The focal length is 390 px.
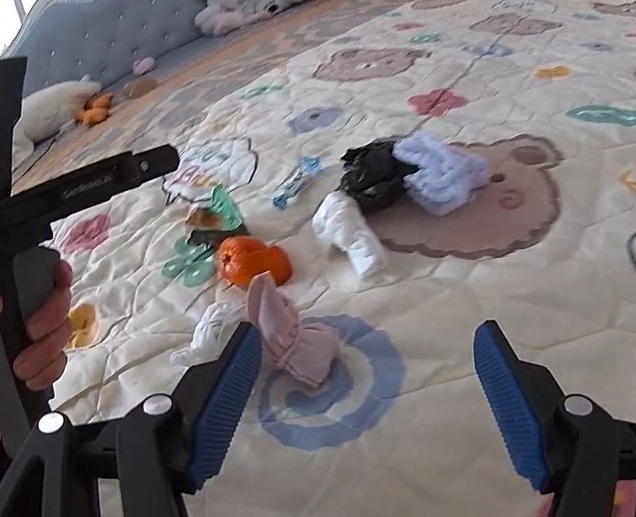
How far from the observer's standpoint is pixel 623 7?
71.3cm

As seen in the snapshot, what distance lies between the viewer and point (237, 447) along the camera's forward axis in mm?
218

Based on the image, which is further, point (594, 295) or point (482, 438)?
point (594, 295)

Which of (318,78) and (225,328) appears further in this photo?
(318,78)

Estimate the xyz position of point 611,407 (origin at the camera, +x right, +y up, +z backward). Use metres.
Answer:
(0.164, -0.092, -0.168)

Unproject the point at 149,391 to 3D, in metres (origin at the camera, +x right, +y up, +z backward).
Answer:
(-0.128, -0.100, -0.264)

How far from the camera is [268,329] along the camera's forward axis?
232mm

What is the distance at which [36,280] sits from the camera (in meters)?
0.190

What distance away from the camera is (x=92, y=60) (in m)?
1.551

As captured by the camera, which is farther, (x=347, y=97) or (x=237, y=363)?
(x=347, y=97)

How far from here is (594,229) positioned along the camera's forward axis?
0.261 metres

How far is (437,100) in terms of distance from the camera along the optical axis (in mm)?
508

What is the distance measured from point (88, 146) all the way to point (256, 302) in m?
1.040

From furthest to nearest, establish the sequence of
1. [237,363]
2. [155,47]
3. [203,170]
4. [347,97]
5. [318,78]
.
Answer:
[155,47] > [318,78] > [347,97] > [203,170] > [237,363]

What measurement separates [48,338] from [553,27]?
103.0cm

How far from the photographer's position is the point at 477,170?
31.7 cm

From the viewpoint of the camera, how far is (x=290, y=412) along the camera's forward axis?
233mm

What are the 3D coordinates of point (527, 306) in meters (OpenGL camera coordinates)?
(0.139, -0.035, -0.235)

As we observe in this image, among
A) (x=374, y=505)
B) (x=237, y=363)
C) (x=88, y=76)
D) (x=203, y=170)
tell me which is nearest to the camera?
(x=237, y=363)

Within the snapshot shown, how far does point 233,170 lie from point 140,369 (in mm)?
303

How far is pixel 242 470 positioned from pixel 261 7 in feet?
7.171

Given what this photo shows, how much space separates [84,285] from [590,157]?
1.872ft

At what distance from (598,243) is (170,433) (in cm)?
30.8
